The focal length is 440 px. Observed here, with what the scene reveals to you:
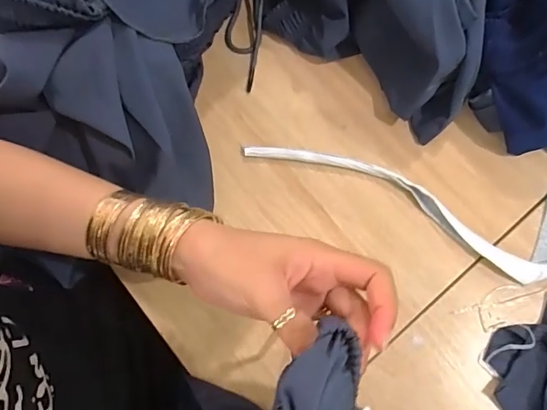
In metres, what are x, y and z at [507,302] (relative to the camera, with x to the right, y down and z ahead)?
(0.205, 0.086, 0.380)

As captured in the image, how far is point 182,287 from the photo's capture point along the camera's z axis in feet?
1.300

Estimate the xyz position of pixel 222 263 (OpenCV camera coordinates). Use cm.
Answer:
(-2.9, 3.4, 25.6)

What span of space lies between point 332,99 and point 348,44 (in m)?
0.062

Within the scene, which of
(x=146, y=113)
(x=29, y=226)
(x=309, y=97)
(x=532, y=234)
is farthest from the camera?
(x=309, y=97)

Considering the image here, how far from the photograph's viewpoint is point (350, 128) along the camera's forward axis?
0.443m

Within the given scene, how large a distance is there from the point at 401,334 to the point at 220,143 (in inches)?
9.60

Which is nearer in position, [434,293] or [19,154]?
[19,154]

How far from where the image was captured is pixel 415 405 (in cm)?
36.5

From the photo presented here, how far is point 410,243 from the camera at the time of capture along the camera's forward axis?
0.407 metres

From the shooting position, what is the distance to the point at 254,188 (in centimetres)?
43.5

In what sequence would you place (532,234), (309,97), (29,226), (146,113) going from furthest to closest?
(309,97) > (532,234) > (146,113) > (29,226)

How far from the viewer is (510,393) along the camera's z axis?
355 millimetres

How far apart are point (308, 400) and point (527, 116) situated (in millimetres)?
323

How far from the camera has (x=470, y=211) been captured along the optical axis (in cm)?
41.2

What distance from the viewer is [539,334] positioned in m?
0.363

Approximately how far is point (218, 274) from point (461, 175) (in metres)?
0.280

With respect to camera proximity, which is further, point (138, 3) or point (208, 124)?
point (208, 124)

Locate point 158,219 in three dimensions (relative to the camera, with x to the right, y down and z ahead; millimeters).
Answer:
(-74, 10, 292)

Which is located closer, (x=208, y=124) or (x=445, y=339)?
(x=445, y=339)

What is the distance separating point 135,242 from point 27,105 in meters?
0.159

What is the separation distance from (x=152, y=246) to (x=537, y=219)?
0.344 meters

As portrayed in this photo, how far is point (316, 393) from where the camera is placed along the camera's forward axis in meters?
0.212
